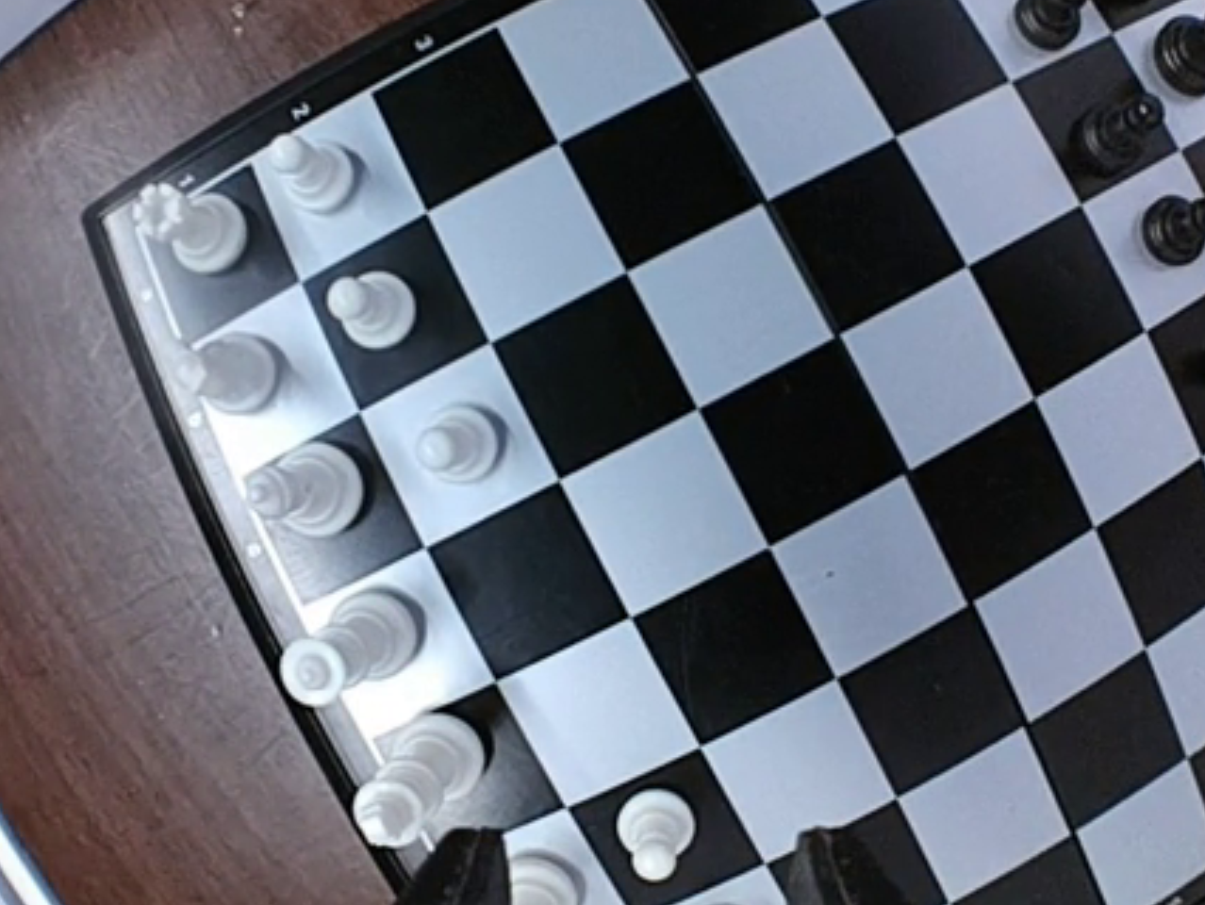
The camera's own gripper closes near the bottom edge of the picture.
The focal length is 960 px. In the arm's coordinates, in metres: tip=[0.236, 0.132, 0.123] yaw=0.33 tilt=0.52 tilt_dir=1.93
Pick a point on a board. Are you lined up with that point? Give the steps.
Board: pixel (861, 530)
Spot straight below the gripper: (656, 684)
Error right in the picture ≈ 0.042 m
Error up in the picture ≈ 0.031 m
Picture right, in the arm's axes = (cos(yaw), sin(yaw)) = (cos(0.33), sin(0.33)) = (0.946, 0.324)
Picture up, in the arm's axes = (-sin(yaw), cos(yaw)) = (-0.324, 0.946)
Move = error right · picture right + error up · picture up = 0.042 · (0.946, 0.324) + 0.031 · (-0.324, 0.946) = (0.030, 0.043) m
New position = tip + move = (0.236, 0.132) + (0.030, 0.043) = (0.266, 0.175) m
Length of the move = √(0.030² + 0.043²) = 0.052 m
Lined up (within 0.02 m)? 0.052 ≥ 0.02, so no
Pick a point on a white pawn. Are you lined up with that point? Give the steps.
White pawn: pixel (414, 767)
Spot straight below the gripper: (656, 684)
Error right in the picture ≈ -0.044 m
Error up in the picture ≈ -0.011 m
Picture right, in the arm's axes = (cos(yaw), sin(yaw)) = (cos(0.33), sin(0.33)) = (0.946, 0.324)
Picture up, in the arm's axes = (-sin(yaw), cos(yaw)) = (-0.324, 0.946)
Move = error right · picture right + error up · picture up = -0.044 · (0.946, 0.324) + (-0.011) · (-0.324, 0.946) = (-0.038, -0.025) m
New position = tip + move = (0.236, 0.132) + (-0.038, -0.025) = (0.198, 0.107) m
Length of the move = √((-0.038)² + (-0.025)²) = 0.045 m
Lined up (within 0.02 m)? 0.045 ≥ 0.02, so no
